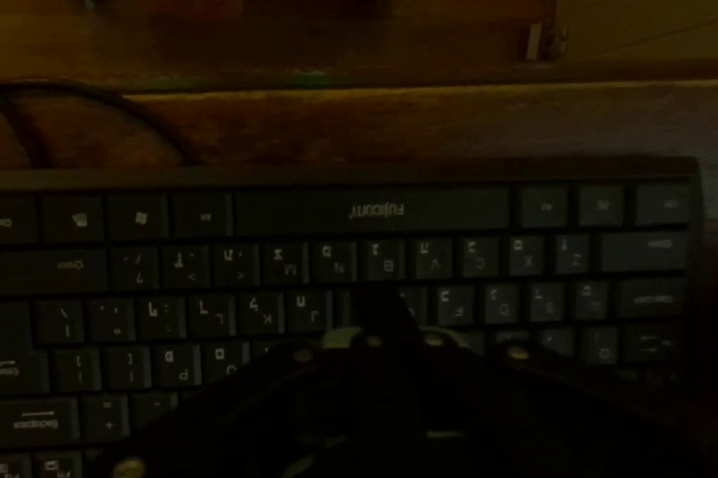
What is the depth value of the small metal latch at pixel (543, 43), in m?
Approximately 1.103 m.
